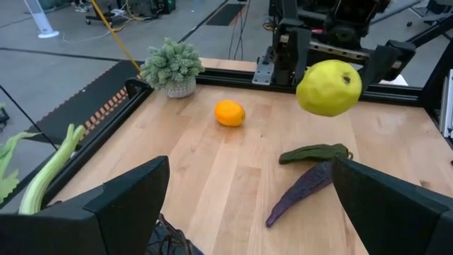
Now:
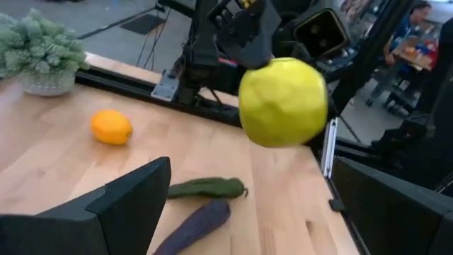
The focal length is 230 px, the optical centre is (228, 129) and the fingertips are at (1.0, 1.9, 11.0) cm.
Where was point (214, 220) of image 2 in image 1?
[323, 179]
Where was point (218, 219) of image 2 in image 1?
[327, 178]
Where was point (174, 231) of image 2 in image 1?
[291, 187]
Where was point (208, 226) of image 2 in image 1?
[319, 183]
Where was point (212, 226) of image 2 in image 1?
[323, 183]
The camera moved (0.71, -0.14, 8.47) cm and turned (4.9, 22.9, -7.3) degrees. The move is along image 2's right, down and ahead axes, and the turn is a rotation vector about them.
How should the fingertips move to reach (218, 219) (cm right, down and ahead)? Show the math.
Match in image 1: (327, 178)
Lens distortion: small
Without the rotation = (327, 178) rotated by (-4.9, -22.9, 7.3) degrees = (223, 200)
Disparity in y = 200 - 219 = -19 px
Pixels from centre = 200 - 129 = 71 px
Depth = (focal length * move down - pixels from centre * move ahead) / disparity = (230 * (-0.14) - 71 * 8.47) / (-19) = (-32.2 - 601.37) / (-19) = -633.57 / (-19) = 33.3 cm
Right of the camera = (x - centre x) * depth / focal length = (218 - 228) * 33.3 / 230 = -1.4 cm
Down from the camera = (y - centre y) * depth / focal length = (219 - 129) * 33.3 / 230 = 13.0 cm
Offset = (right, down, depth) - fingertips = (-1.4, 13.0, 33.3) - (1.0, 1.9, 11.0) = (-2.4, 11.1, 22.3) cm
Between the fingers? no
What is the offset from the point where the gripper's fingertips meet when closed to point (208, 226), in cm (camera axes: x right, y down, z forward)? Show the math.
Match in image 1: (319, 183)
Lens distortion: small
Without the rotation = (319, 183) rotated by (-4.9, -22.9, 7.3) degrees = (216, 205)
Disparity in y = 205 - 226 = -21 px
Pixels from centre = 205 - 129 = 76 px
Depth = (focal length * move down - pixels from centre * move ahead) / disparity = (230 * (-0.14) - 76 * 8.47) / (-21) = (-32.2 - 643.72) / (-21) = -675.92 / (-21) = 32.2 cm
Right of the camera = (x - centre x) * depth / focal length = (208 - 228) * 32.2 / 230 = -2.8 cm
Down from the camera = (y - centre y) * depth / focal length = (226 - 129) * 32.2 / 230 = 13.6 cm
Offset = (right, down, depth) - fingertips = (-2.8, 13.6, 32.2) - (1.0, 1.9, 11.0) = (-3.8, 11.7, 21.2) cm
Between the fingers? no
